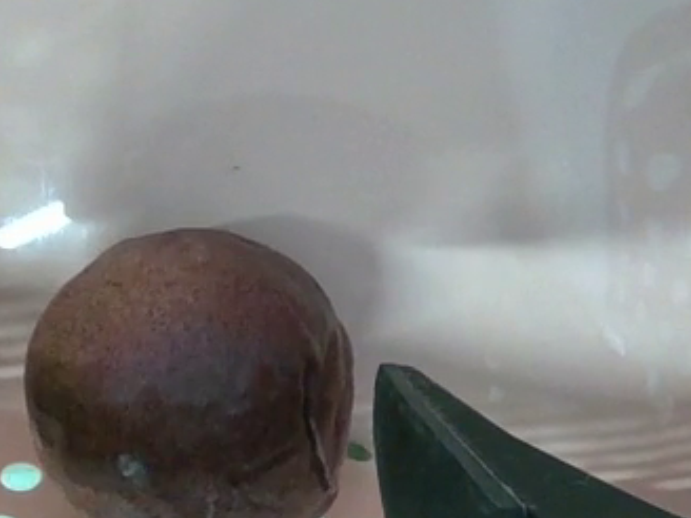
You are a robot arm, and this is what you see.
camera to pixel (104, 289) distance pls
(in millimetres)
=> ~149 millimetres
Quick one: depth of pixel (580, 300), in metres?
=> ~0.189 metres
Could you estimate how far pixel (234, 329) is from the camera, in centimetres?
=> ~14.5 centimetres
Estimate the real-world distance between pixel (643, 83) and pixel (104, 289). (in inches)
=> ~4.0 inches
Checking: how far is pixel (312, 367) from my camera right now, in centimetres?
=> ~15.1 centimetres
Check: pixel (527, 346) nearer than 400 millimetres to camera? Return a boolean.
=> True
